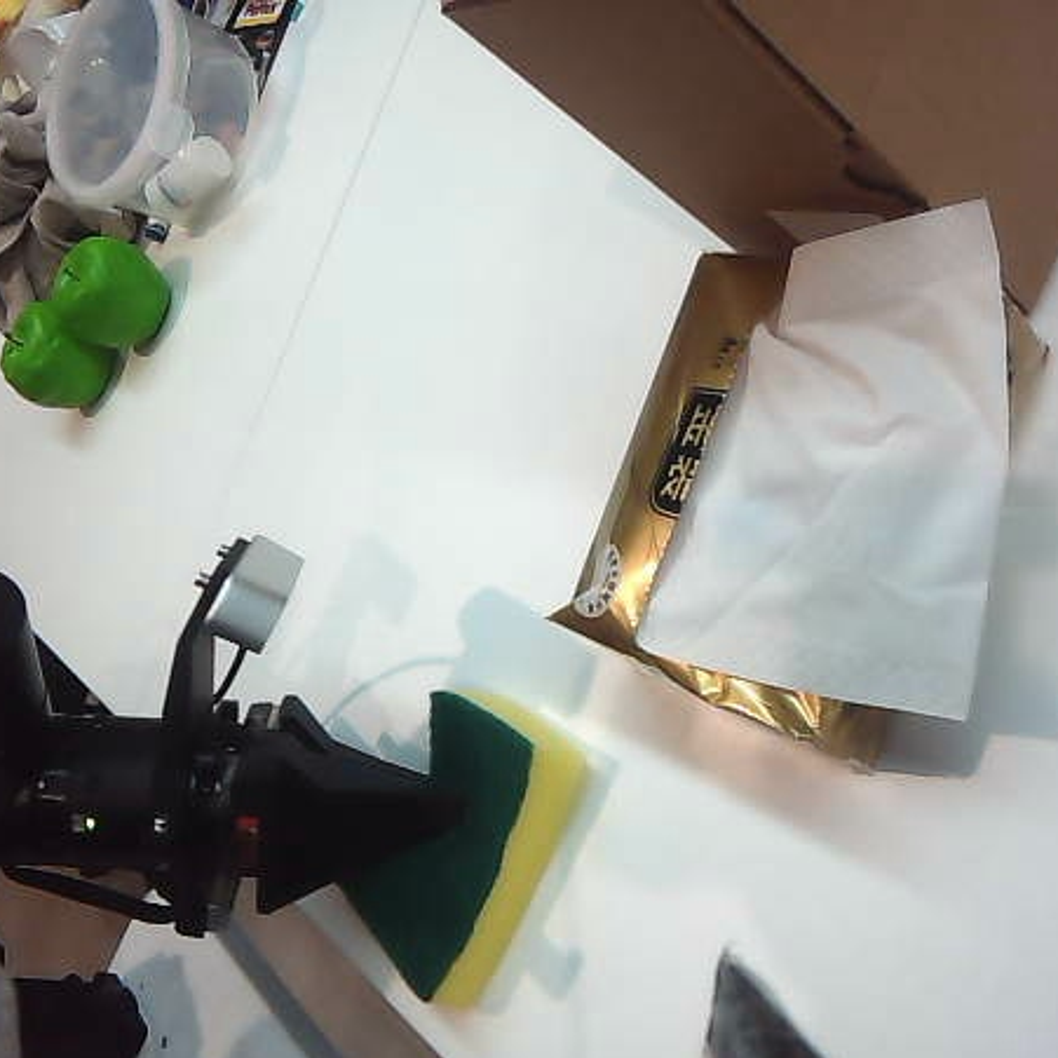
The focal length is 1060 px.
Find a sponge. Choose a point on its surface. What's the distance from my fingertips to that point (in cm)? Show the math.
Where the fingertips would meet: at (368, 975), depth ~ 9.6 cm
Sponge: at (503, 848), depth ~ 39.7 cm
Ahead = object depth - fingertip depth = 39.7 - 9.6 = 30.1 cm
Right of the fingertips ~ 2.2 cm
Down from the fingertips ~ 7.0 cm
Straight-line distance = sqrt(ahead**2 + right**2 + down**2) = sqrt(30.1**2 + 2.2**2 + 7.0**2) = 31.0 cm
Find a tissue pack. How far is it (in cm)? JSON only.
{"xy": [810, 517], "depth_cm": 28.8}
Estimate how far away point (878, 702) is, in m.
0.28
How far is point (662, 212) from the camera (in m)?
0.45
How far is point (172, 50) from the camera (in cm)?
72.4
